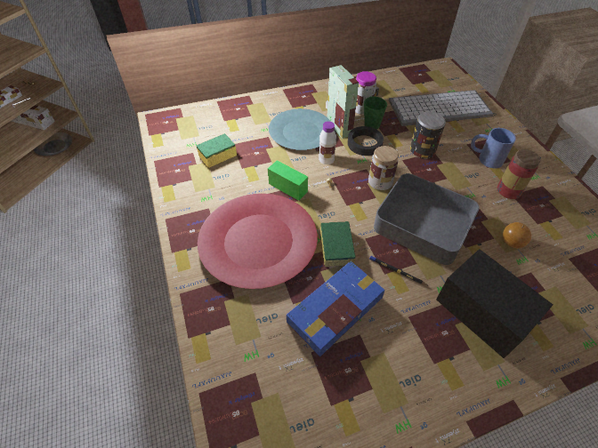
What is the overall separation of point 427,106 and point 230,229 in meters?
0.737

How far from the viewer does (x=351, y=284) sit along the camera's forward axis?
0.837 meters

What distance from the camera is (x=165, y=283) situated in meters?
1.624

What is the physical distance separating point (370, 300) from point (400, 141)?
0.552 metres

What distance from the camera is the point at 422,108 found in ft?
4.097

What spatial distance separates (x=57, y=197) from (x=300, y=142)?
1314 mm

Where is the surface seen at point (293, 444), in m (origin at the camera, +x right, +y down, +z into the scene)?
(-0.008, 0.369, 0.689)

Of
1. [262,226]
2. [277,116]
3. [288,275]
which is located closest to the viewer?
[288,275]

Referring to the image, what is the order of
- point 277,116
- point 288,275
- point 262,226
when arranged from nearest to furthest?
1. point 288,275
2. point 262,226
3. point 277,116

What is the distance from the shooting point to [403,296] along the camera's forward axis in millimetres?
858

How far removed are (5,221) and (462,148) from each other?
72.61 inches

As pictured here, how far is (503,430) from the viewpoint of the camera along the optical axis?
1.265 metres

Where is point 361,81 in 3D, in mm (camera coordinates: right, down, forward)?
(182, -409, 1163)

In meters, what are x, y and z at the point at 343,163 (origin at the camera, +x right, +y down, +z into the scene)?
(0.123, -0.167, 1.116)

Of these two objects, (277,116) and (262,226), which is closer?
(262,226)

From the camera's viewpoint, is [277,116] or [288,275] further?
[277,116]

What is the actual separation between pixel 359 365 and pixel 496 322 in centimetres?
26.8

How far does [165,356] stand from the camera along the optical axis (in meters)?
1.444

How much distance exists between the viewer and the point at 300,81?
140.5 centimetres

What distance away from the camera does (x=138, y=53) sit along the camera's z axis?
3.855ft

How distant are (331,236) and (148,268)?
3.323ft

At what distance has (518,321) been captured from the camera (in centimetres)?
72.1
